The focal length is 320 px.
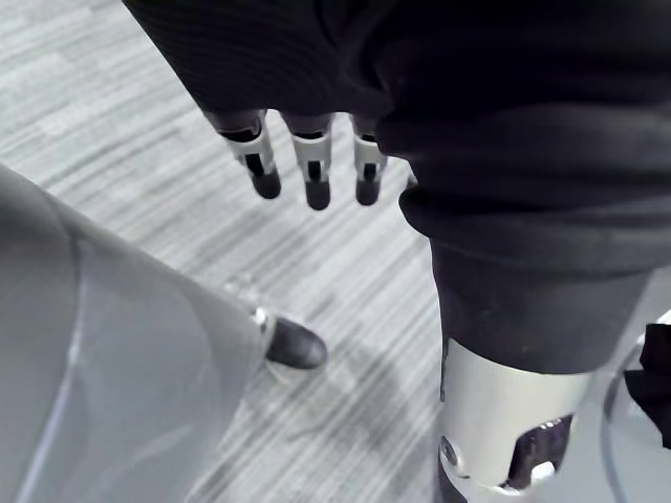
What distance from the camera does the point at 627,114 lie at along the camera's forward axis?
0.129 ft

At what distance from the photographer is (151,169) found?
1.813ft

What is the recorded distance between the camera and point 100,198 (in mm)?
518

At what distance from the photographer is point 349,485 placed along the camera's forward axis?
1.649 feet

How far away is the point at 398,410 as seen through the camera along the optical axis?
554 mm

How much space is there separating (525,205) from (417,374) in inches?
22.93

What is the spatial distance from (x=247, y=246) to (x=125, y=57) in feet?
1.436

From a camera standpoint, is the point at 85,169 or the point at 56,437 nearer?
the point at 56,437

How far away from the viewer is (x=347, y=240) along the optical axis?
614mm

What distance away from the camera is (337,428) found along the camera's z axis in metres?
0.519

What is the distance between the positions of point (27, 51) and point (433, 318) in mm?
893

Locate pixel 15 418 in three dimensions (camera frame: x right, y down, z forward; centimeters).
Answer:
(-12.3, 5.8, 11.6)

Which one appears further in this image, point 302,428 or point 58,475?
point 302,428

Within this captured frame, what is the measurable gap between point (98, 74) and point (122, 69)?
4.2cm

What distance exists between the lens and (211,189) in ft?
1.874

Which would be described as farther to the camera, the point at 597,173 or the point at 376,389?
the point at 376,389

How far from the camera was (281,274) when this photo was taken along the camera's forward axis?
0.562 metres

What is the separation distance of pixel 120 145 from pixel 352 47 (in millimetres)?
649

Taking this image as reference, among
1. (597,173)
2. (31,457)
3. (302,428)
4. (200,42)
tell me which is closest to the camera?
(597,173)

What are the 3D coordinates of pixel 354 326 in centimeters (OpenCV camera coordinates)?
(1.9, 11.6, 57.3)

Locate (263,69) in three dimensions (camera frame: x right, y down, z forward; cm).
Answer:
(-2.1, -4.9, 8.0)

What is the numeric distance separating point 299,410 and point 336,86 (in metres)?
0.521

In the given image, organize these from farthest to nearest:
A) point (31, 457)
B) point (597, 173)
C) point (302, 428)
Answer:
point (302, 428), point (31, 457), point (597, 173)
